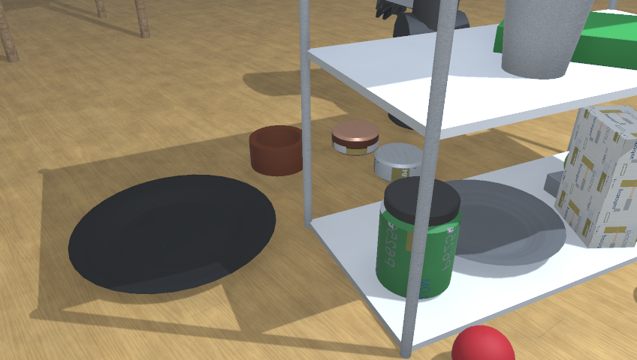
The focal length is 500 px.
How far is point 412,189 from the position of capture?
54.0cm

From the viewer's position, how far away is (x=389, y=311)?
1.777 ft

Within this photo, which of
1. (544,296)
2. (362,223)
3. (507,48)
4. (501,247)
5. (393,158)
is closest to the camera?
(507,48)

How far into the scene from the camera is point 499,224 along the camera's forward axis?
26.52 inches

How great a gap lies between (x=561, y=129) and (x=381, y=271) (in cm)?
60.5

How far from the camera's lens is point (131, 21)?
177.1cm

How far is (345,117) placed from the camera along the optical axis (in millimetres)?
1022

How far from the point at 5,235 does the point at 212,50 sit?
0.902m

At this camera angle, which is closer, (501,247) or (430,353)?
(430,353)

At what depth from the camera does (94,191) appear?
0.776m

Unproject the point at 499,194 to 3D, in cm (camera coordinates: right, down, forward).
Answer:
(26.3, 2.1, 72.0)

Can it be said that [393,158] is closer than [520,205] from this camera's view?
No

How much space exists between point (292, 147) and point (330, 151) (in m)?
0.113

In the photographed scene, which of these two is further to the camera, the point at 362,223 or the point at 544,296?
the point at 362,223

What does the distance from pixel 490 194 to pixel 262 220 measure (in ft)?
1.092

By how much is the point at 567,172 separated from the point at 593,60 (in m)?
0.208

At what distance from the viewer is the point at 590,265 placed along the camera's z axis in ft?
1.991

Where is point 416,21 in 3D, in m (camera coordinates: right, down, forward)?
(0.175, -0.284, 0.887)

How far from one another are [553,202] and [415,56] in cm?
34.6

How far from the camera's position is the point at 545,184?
75.0 centimetres

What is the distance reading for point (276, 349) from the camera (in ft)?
1.668

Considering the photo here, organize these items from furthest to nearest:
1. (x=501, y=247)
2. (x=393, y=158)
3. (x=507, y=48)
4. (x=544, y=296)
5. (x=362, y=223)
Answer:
(x=393, y=158) > (x=362, y=223) > (x=501, y=247) > (x=544, y=296) > (x=507, y=48)

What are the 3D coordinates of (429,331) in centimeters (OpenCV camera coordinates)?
(11.5, 15.8, 51.7)
